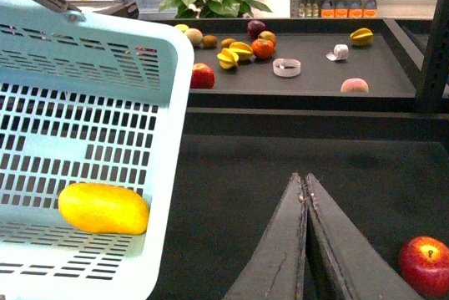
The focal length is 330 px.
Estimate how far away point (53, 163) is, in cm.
50.7
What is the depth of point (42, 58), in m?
0.440
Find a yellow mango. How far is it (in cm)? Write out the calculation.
Pixel: (93, 207)
Edges: (102, 232), (104, 183)
Size in pixels = √((104 − 102)² + (232 − 183)²) = 49 px
Physical size ≈ 6.5 cm
Depth = focal length × physical size / size in pixels = 330 × 6.5 / 49 = 43.8 cm
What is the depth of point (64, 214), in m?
0.441
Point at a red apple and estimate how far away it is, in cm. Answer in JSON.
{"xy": [429, 265], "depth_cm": 47.6}
